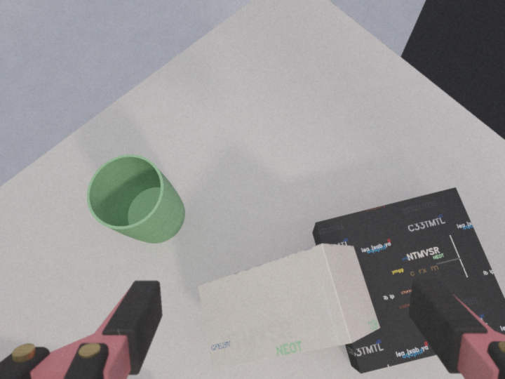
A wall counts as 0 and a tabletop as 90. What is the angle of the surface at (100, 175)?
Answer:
Around 1°.
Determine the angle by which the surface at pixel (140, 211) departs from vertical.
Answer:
Around 90°.
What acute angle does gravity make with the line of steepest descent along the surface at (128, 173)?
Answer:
Around 1°.
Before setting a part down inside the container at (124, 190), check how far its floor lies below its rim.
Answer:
Around 5.5 cm.
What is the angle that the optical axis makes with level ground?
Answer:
Around 71°.
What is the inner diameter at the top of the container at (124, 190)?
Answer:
Around 4.5 cm.
